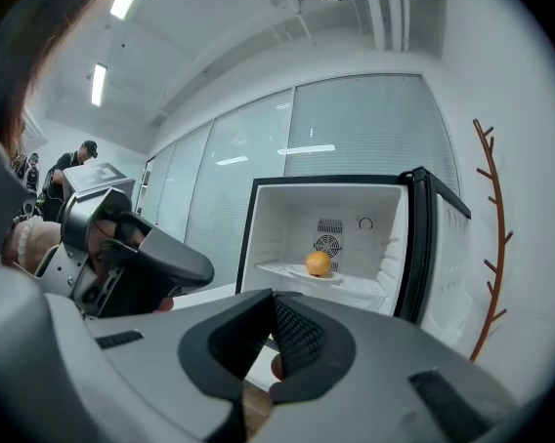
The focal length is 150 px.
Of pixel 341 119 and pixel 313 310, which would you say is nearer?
pixel 313 310

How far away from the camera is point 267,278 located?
0.486 metres

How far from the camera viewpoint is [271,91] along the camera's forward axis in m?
1.122

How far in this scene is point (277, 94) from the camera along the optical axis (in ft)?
3.598

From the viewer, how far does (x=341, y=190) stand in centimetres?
33.3

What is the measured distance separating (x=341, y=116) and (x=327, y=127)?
0.411 feet

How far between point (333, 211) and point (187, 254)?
48.0 cm

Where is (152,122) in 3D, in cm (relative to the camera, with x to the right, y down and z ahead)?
(-314.0, -252.0, 258.2)

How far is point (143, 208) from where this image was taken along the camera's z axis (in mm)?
2433

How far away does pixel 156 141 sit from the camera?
262.1cm

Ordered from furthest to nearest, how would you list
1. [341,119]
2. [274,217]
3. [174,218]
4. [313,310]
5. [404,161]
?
[174,218]
[341,119]
[404,161]
[274,217]
[313,310]

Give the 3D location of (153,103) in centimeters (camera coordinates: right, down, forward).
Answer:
(-263.5, -253.8, 203.3)

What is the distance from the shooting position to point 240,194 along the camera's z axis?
112.4 centimetres

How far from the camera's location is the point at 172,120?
2340mm

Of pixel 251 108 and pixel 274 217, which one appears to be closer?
pixel 274 217

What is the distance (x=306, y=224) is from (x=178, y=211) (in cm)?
166.4

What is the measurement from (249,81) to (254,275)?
2.007m

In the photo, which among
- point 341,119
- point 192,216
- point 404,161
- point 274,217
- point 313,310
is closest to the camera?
point 313,310

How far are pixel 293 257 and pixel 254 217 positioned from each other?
9.53 inches

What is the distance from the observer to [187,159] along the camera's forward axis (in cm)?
165.8

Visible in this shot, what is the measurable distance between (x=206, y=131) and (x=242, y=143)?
2.552 feet

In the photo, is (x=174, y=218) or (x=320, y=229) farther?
(x=174, y=218)

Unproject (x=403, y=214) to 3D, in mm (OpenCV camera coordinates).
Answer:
(254, -14, 249)
